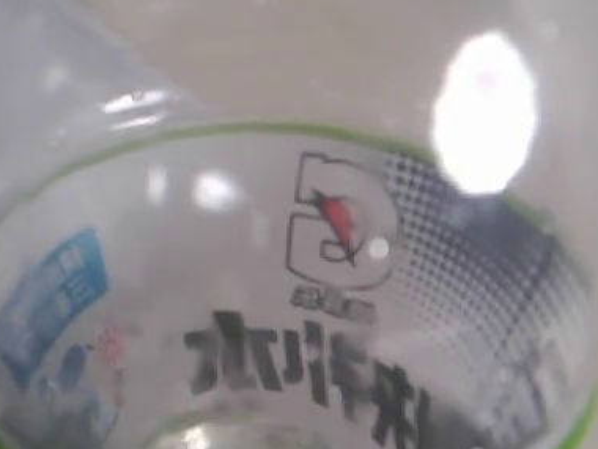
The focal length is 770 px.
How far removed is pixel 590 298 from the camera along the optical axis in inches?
12.03

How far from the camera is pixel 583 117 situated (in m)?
0.373

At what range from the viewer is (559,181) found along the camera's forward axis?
1.133ft

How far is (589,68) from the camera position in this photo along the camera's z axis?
39.1 cm

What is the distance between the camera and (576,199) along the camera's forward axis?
13.47 inches

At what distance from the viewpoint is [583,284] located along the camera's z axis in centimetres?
30.9
